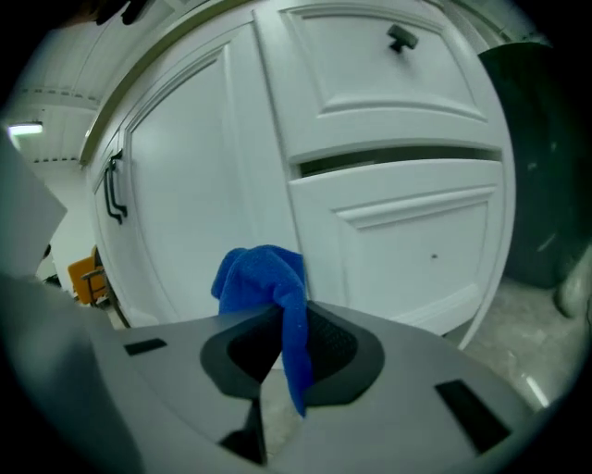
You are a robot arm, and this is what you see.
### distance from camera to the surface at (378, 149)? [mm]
95 mm

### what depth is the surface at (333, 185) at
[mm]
108 mm

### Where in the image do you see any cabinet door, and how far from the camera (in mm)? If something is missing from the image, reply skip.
(195, 205), 128 mm

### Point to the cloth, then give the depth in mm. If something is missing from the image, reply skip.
(261, 277), 101 mm

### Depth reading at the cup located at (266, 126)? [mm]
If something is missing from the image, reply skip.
skip

